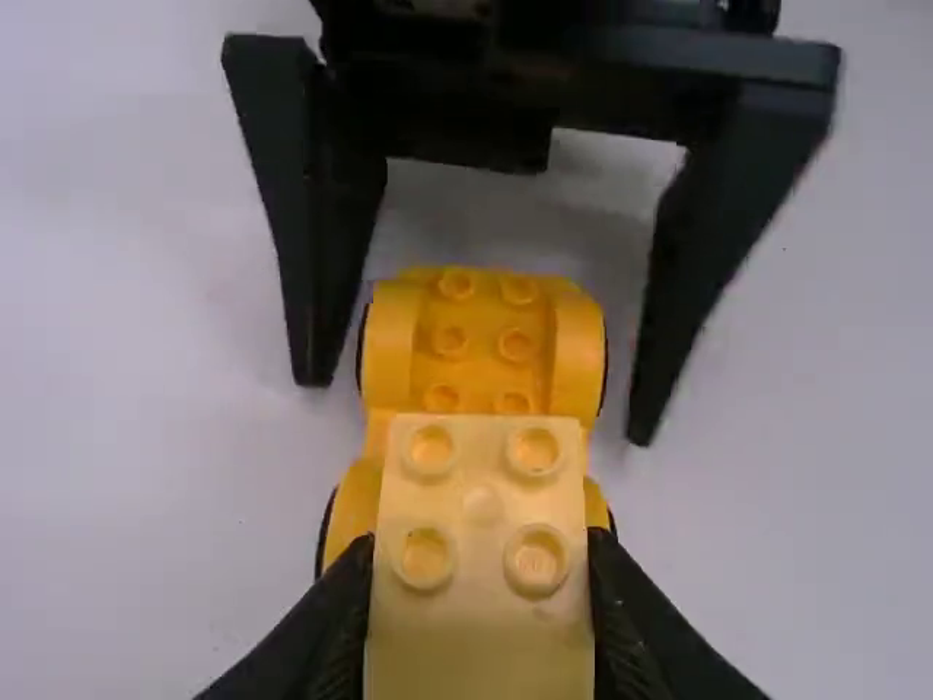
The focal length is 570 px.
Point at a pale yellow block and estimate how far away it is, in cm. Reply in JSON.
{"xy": [481, 591], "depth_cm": 8.1}
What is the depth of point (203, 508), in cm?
14.1
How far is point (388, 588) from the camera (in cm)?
8.2
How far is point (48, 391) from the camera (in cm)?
15.2
